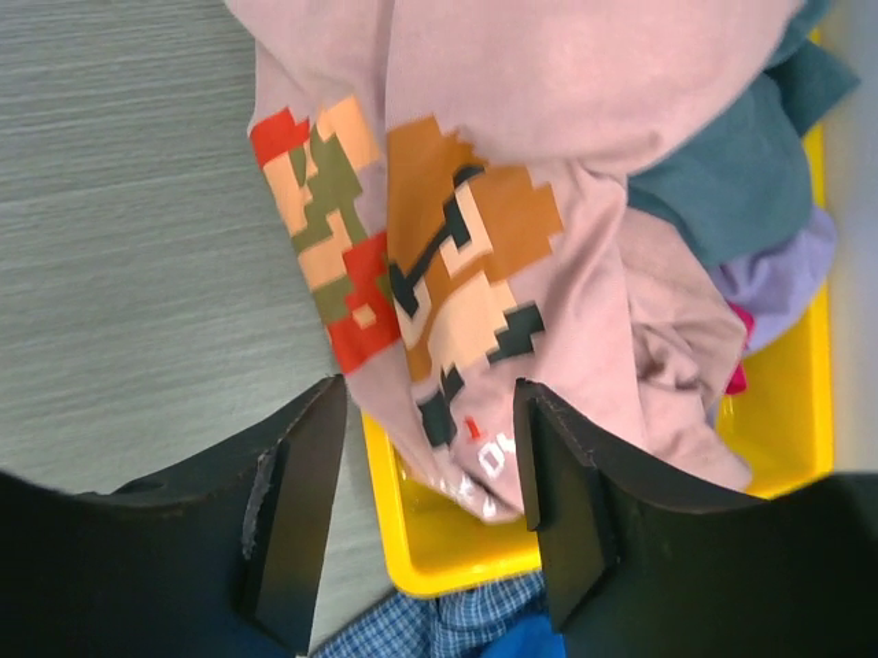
Q1. Would you say the yellow bin at 441,551 is less than 70 mm from the gripper's fingertips?
A1. No.

Q2. teleop check: sideways distance from claw to the blue checked cloth at 456,624 (millimetres)? Number only. Positive means right.
A2. 11

Q3. Work out how far the blue checked cloth at 456,624 is from the camera's viewpoint. I need it in millimetres. Number only.
A3. 284

